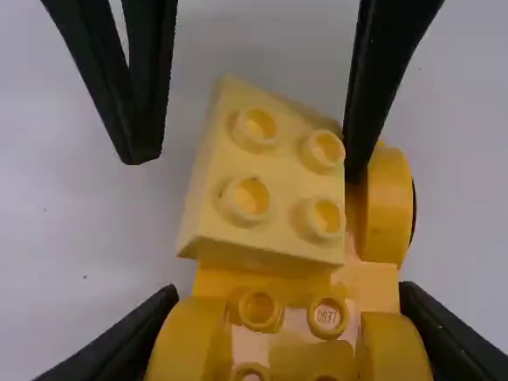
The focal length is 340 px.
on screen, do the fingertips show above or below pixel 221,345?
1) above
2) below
1

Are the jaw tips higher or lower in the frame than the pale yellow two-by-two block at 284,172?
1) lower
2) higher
1

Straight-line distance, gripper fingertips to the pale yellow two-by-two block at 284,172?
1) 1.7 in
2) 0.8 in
1

